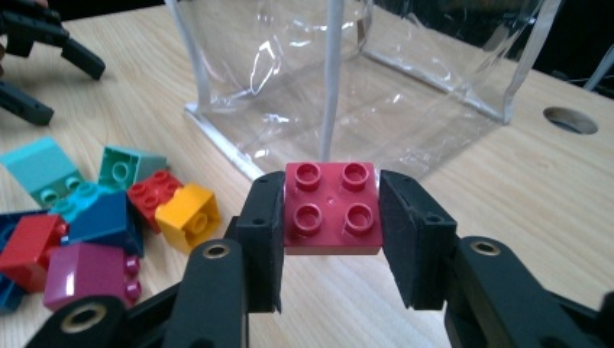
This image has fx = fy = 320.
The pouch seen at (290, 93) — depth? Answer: 33.5 cm or so.
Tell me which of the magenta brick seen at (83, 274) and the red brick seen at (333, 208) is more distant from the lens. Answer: The more distant is the magenta brick.
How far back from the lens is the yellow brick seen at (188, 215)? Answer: Maybe 18.2 cm.
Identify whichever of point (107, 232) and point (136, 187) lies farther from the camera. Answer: It's point (136, 187).
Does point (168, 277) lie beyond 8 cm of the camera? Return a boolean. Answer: true
